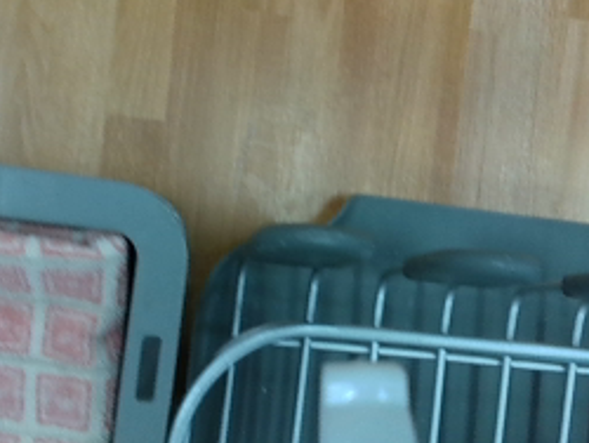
Which is further into the scene, point (x=446, y=272) or point (x=180, y=36)?
[A] point (x=446, y=272) [B] point (x=180, y=36)
B

In this picture, how far from the camera is point (x=474, y=189)?
[A] 36.8cm [B] 9.8cm [C] 19.0cm [D] 5.1cm
A

More than 20cm between the camera and point (x=67, y=142)?
[A] No [B] Yes
B

What depth does the camera see point (x=474, y=394) at?
[A] 314.6cm [B] 34.3cm [C] 71.9cm [D] 150.4cm
B

For the log: distance between point (x=474, y=394) and point (x=446, y=272)?
[A] 21.2cm [B] 55.7cm [C] 34.4cm [D] 13.1cm
D

